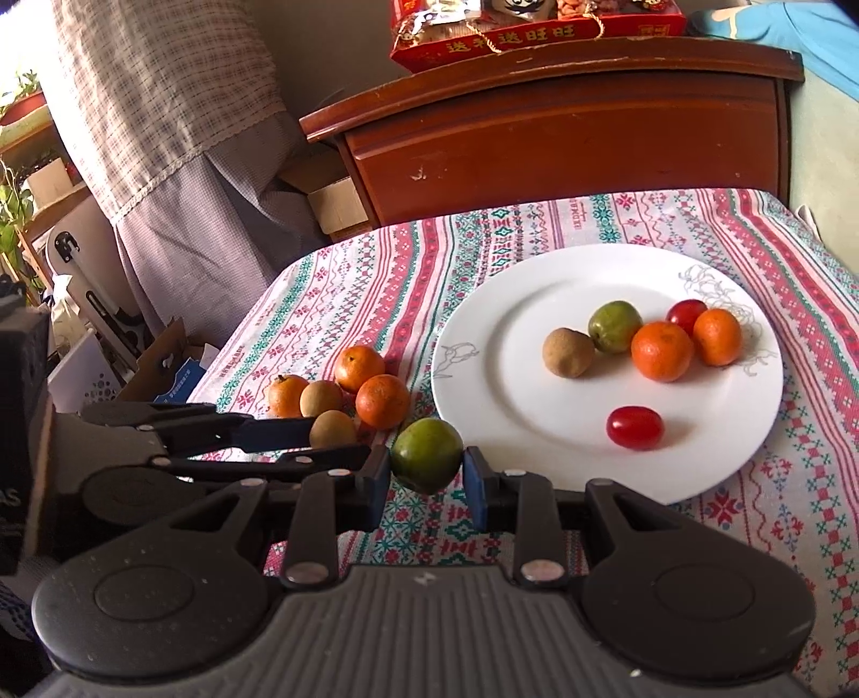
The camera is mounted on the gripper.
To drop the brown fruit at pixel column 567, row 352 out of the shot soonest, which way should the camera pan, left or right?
Left
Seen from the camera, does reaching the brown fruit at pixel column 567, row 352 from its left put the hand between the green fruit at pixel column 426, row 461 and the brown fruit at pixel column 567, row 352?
Yes
